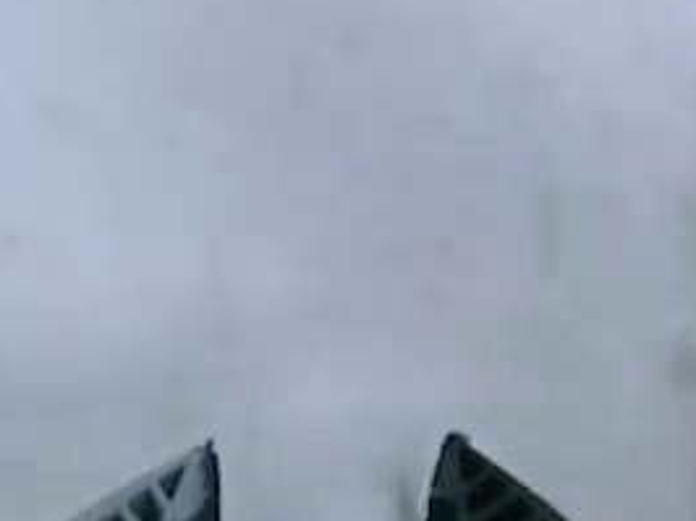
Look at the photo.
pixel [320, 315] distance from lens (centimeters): 16
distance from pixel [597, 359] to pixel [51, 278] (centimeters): 7
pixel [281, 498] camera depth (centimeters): 15
